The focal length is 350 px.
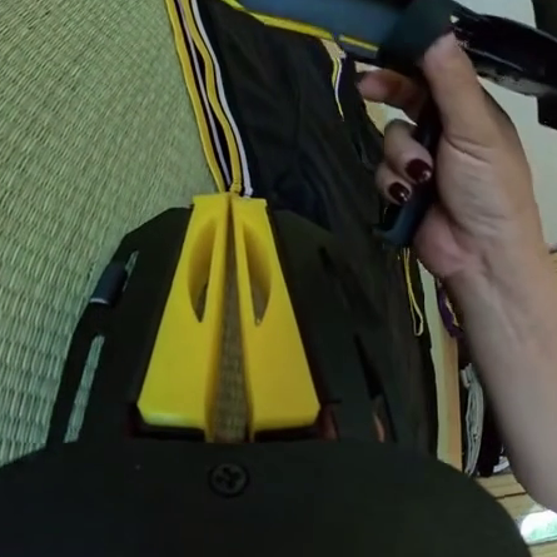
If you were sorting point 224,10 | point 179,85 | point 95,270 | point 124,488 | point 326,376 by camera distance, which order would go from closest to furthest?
point 124,488
point 326,376
point 95,270
point 179,85
point 224,10

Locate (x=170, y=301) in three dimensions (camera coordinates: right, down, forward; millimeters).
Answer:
(-25, 6, 82)

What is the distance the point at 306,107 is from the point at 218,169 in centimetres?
15.1

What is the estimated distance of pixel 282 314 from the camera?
0.274 ft

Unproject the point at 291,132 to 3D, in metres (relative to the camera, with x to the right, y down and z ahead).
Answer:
(0.011, -0.105, 0.242)

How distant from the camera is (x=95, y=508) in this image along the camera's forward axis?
0.150 feet

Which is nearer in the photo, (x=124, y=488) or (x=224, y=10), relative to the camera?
(x=124, y=488)

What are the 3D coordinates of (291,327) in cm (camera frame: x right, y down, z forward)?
(0.3, 1.1, 8.1)

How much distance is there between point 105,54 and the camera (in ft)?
0.372

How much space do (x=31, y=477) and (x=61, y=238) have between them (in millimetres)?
72

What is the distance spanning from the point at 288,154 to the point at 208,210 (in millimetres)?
143

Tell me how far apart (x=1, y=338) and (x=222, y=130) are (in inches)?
5.65

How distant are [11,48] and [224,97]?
0.385 feet

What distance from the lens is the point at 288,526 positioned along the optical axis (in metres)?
0.049

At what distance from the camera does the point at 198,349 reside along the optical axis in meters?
0.075

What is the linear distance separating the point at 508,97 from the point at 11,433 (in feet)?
3.279

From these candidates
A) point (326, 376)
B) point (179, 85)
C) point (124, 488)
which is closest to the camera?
point (124, 488)

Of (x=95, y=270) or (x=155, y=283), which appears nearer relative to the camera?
(x=155, y=283)

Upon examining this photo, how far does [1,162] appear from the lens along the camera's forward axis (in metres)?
0.078

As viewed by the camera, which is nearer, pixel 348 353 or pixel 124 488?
pixel 124 488

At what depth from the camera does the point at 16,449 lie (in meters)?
0.074

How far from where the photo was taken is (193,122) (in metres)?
0.159

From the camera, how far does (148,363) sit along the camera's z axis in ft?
0.232
